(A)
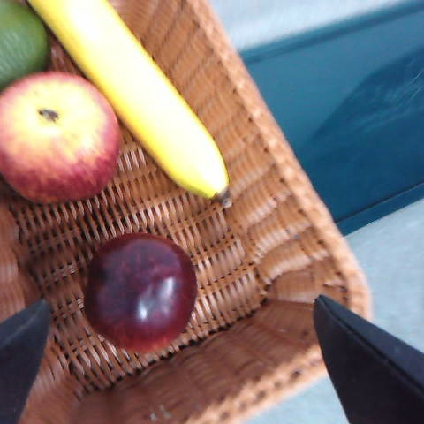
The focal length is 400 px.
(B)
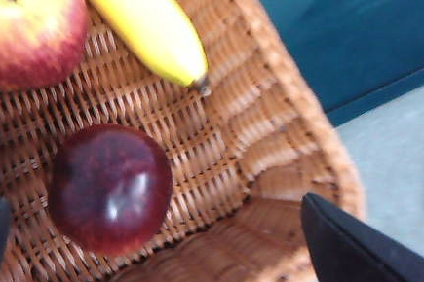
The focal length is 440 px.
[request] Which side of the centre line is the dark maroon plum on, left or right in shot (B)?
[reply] left
